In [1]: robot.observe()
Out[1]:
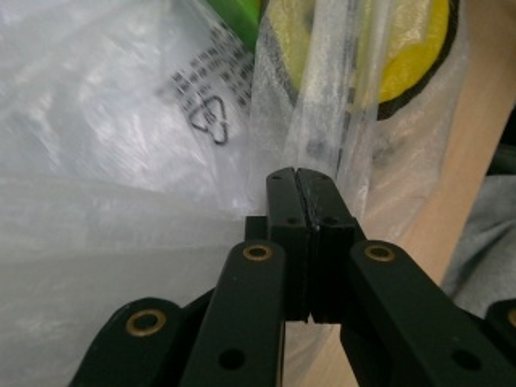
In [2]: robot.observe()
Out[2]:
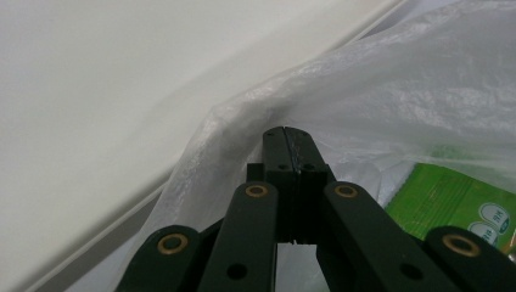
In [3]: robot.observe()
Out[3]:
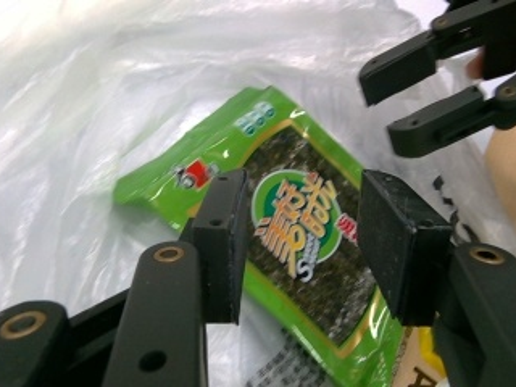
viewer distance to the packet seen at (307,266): 16.9 cm.
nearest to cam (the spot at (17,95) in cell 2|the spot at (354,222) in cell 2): The spot at (354,222) in cell 2.
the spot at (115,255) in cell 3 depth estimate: 15.7 cm.
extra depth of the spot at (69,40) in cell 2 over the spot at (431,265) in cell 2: 5.3 cm.
